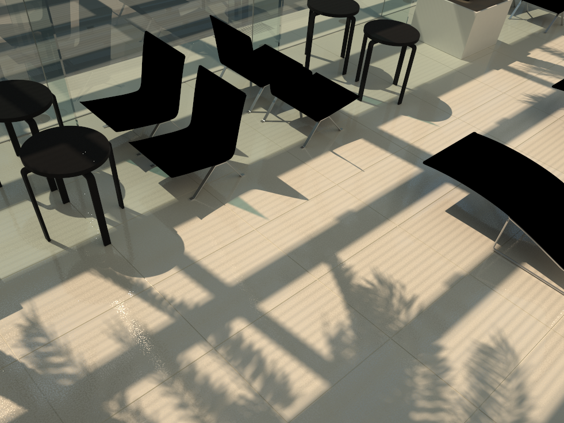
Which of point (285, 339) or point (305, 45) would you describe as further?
point (305, 45)

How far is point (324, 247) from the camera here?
4.64 metres

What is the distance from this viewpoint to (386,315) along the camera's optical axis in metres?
4.06

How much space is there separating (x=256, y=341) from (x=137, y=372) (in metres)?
0.90

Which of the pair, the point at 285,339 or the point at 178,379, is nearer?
the point at 178,379

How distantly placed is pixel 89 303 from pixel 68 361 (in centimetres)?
56

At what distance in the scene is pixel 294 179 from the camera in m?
5.41

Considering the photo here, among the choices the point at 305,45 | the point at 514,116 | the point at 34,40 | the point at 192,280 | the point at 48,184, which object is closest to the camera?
the point at 192,280

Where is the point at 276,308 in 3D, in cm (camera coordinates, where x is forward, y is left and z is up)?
(403, 5, -78)

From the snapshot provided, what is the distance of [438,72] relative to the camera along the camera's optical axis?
7642 millimetres

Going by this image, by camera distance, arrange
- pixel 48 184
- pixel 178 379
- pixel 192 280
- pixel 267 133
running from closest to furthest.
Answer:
pixel 178 379, pixel 192 280, pixel 48 184, pixel 267 133

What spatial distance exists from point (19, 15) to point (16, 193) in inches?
65.0

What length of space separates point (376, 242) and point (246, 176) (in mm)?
1553

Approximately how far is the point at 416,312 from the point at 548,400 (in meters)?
1.17

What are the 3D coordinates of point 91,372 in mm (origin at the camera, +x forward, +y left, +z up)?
(3438, 1368, -1136)

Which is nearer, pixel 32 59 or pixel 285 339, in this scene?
pixel 285 339

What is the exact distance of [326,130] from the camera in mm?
6197

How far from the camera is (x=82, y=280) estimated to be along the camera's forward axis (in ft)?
13.5

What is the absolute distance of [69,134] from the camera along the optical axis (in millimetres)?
4318

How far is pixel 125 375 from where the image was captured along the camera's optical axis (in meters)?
3.44

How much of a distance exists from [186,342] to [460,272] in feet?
8.30

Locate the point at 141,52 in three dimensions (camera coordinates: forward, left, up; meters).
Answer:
(6.18, 1.61, 1.79)

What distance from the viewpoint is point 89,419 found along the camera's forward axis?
316 cm
